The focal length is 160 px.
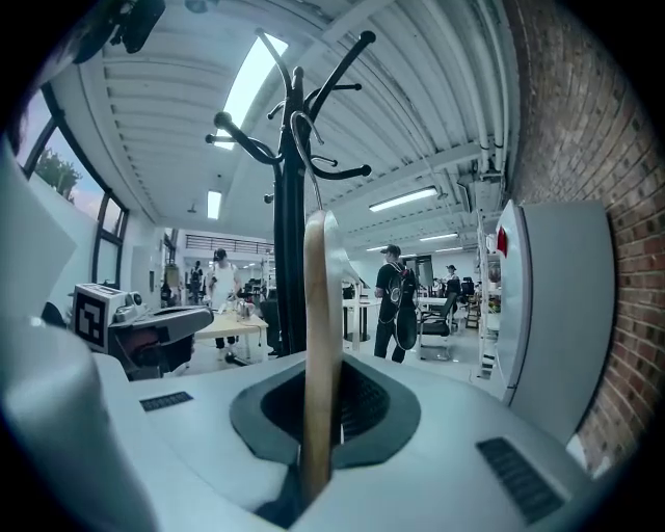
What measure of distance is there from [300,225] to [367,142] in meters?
2.19

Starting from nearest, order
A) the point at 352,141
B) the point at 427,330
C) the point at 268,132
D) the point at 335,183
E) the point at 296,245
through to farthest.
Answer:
the point at 296,245
the point at 268,132
the point at 352,141
the point at 427,330
the point at 335,183

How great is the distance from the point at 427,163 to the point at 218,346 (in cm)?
412.1

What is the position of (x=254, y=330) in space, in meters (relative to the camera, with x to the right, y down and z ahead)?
(-0.767, 0.617, 1.376)

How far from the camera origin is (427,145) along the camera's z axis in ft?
5.20

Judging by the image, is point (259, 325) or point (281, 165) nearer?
point (281, 165)

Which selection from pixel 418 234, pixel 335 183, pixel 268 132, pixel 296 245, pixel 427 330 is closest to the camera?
pixel 296 245

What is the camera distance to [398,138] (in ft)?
5.10

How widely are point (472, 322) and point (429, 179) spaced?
348.8 cm

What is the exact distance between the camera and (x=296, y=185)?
20.1cm

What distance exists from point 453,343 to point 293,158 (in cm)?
355.7

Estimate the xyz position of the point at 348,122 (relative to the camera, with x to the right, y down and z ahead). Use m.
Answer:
(0.177, -1.621, 1.364)

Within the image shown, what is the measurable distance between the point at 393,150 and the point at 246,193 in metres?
2.63

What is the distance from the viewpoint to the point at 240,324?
136.6 cm

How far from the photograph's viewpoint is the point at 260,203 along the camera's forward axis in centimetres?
304.6

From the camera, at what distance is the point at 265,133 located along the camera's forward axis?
141.2 centimetres

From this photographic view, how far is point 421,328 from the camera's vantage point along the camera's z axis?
6.672 feet

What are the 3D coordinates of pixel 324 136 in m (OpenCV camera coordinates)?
(-0.097, -1.600, 1.580)

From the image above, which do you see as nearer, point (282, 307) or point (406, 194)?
point (282, 307)

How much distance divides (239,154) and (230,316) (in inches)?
82.63

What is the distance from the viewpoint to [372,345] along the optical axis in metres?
2.74

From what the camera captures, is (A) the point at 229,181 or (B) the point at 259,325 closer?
(B) the point at 259,325

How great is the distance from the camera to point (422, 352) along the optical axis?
2.21 meters
